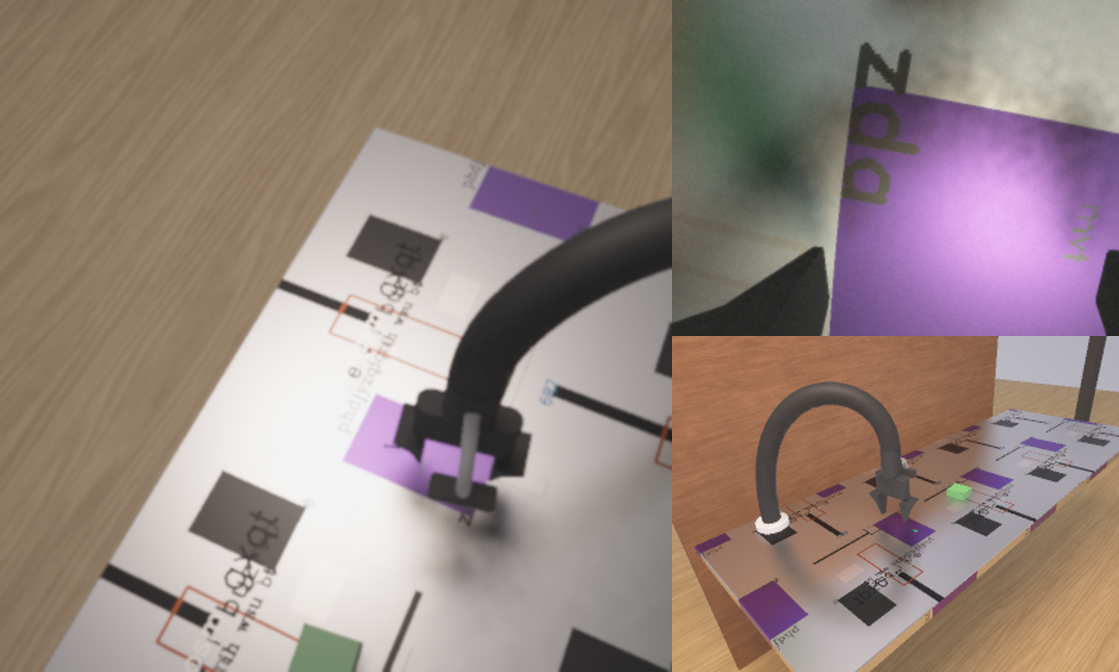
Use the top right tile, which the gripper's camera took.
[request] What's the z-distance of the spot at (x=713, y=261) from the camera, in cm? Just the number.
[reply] 13.7
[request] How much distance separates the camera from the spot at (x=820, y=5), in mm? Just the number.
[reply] 104
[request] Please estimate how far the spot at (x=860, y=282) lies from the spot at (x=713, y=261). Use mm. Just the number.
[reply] 50
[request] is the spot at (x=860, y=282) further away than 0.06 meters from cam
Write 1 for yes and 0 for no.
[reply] 1
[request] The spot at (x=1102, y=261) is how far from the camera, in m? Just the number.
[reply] 0.123
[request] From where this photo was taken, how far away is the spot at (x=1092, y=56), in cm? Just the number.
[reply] 10.1
